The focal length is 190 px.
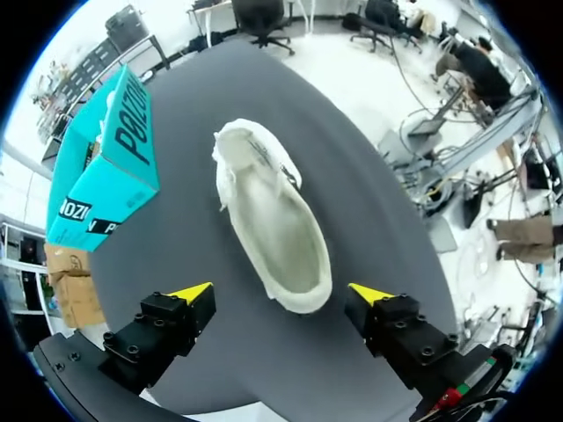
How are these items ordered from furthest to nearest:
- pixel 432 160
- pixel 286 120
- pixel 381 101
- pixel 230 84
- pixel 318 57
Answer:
pixel 318 57 → pixel 381 101 → pixel 432 160 → pixel 230 84 → pixel 286 120

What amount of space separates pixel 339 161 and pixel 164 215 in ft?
1.046

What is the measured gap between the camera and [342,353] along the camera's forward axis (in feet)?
0.726

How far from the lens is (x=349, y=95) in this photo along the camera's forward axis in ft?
4.213

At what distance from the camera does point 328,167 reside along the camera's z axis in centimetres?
29.0

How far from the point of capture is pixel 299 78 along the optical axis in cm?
35.0

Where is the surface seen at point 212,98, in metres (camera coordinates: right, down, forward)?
(-0.160, -0.269, 0.345)

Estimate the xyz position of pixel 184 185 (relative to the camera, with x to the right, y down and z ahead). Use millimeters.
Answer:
(-173, -53, 295)

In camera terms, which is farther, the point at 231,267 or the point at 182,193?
the point at 182,193

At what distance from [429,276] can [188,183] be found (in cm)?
46.1

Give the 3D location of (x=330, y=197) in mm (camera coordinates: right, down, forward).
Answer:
(74, -28, 278)

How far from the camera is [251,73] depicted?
0.363 meters

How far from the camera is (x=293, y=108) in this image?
32.4 centimetres

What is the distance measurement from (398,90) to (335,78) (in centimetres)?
70.8

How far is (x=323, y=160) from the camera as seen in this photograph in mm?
293

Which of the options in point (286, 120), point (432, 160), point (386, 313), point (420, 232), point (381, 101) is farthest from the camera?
point (381, 101)

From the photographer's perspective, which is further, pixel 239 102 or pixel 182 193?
pixel 239 102

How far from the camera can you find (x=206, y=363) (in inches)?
8.74

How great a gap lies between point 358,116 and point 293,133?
125.6 cm

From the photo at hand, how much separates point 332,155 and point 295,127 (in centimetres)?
8.5

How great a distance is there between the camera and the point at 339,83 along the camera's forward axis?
4.352 feet

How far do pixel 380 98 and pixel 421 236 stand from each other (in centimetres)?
166.4

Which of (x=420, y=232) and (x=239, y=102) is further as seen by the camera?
(x=239, y=102)
